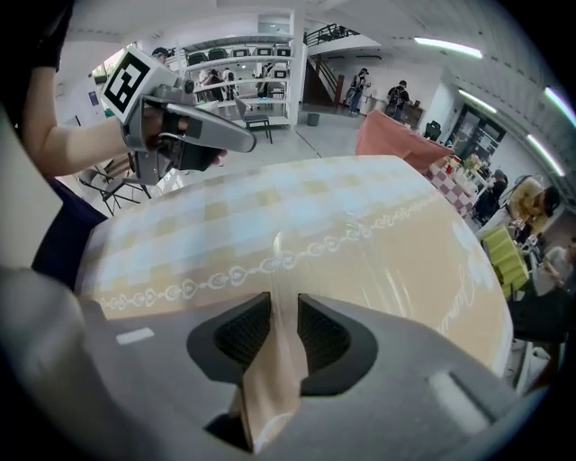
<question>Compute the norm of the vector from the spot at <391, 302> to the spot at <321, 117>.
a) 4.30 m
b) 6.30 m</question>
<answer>a</answer>
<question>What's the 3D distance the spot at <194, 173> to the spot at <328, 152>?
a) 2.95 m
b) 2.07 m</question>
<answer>b</answer>
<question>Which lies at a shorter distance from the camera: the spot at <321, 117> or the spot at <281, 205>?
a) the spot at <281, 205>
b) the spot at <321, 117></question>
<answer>a</answer>
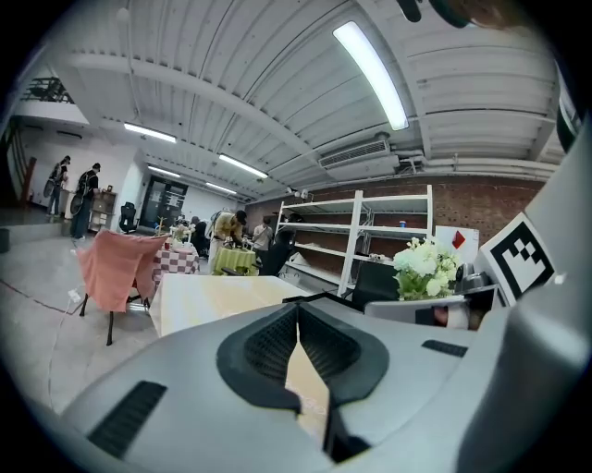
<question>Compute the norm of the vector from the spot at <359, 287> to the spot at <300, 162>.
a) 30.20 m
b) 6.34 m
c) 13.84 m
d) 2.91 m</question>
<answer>d</answer>
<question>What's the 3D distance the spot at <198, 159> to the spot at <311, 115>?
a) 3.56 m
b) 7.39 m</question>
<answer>a</answer>
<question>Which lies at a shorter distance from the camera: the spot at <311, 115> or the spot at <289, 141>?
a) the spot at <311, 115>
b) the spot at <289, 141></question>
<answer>a</answer>
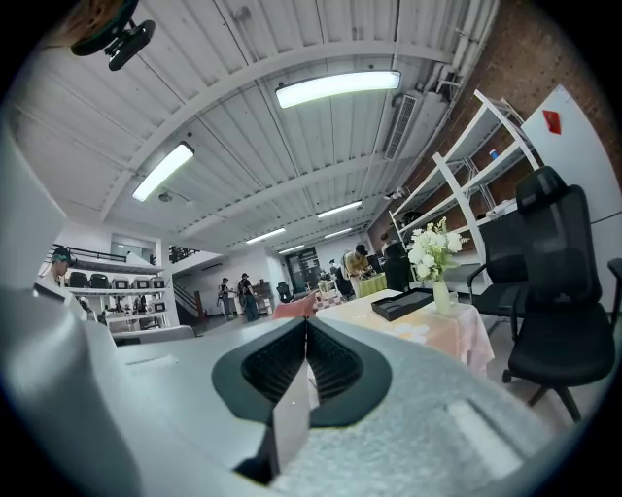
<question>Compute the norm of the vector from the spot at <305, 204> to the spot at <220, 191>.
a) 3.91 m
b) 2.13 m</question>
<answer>b</answer>
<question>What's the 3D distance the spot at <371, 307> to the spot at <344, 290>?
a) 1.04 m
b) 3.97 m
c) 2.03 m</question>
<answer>b</answer>
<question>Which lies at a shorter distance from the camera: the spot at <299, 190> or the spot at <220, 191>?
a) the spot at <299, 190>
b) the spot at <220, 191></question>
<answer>b</answer>
